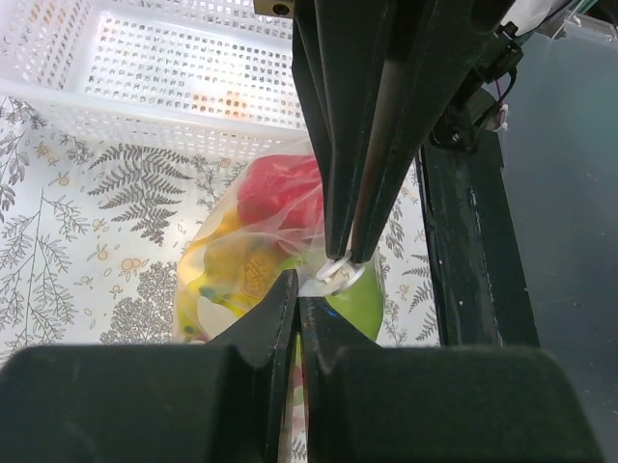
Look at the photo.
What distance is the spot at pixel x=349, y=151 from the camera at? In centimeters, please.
The camera sees the spot at pixel x=349, y=151 at a depth of 10.5 cm.
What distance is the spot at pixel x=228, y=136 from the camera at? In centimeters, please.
The camera sees the spot at pixel x=228, y=136 at a depth of 34.7 cm.
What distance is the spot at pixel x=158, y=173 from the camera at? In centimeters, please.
The camera sees the spot at pixel x=158, y=173 at a depth of 40.1 cm.
